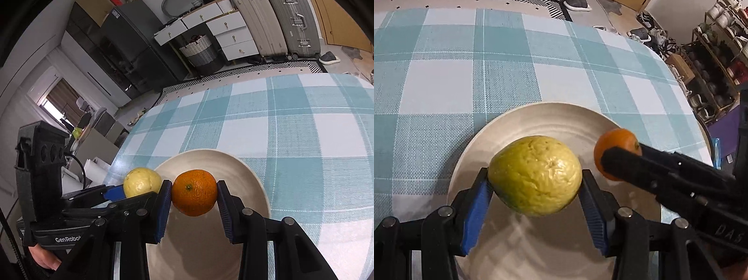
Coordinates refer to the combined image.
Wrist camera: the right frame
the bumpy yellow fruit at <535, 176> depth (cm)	9.2
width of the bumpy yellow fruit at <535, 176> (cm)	4.5
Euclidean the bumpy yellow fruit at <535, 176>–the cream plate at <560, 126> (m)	0.102
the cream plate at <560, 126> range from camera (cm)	18.9
